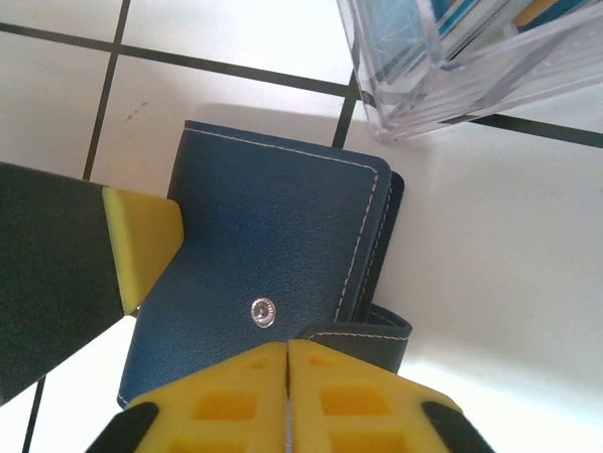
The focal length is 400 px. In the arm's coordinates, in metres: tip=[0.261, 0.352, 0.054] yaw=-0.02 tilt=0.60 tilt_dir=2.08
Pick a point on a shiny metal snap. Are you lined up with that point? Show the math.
Shiny metal snap: at (263, 309)
Going straight down, the gripper lands at: (312, 339)
Offset right in the image ≈ -0.015 m
Offset up in the image ≈ 0.007 m
Image right, in the arm's axes = (cos(yaw), sin(yaw)) = (cos(-0.02), sin(-0.02)) = (1.000, -0.020)
Image up, in the arm's axes = (-sin(yaw), cos(yaw)) = (0.020, 1.000)
Move = offset right × image right + offset up × image up = -0.015 × (1.000, -0.020) + 0.007 × (0.020, 1.000) = (-0.015, 0.007) m
Target = tip + move = (0.261, 0.352) + (-0.015, 0.007) = (0.246, 0.359) m
Length of the move = √((-0.015)² + 0.007²) = 0.017 m
Lined up (within 0.02 m)? 0.017 < 0.02, so yes
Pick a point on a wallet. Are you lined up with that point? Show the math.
Wallet: at (287, 218)
Going straight down, the gripper lands at: (312, 339)
Offset right in the image ≈ -0.008 m
Offset up in the image ≈ 0.034 m
Image right, in the arm's axes = (cos(yaw), sin(yaw)) = (cos(-0.02), sin(-0.02)) = (1.000, -0.020)
Image up, in the arm's axes = (-sin(yaw), cos(yaw)) = (0.020, 1.000)
Move = offset right × image right + offset up × image up = -0.008 × (1.000, -0.020) + 0.034 × (0.020, 1.000) = (-0.007, 0.034) m
Target = tip + move = (0.261, 0.352) + (-0.007, 0.034) = (0.254, 0.386) m
Length of the move = √((-0.007)² + 0.034²) = 0.035 m
Lined up (within 0.02 m)? 0.035 ≥ 0.02, so no
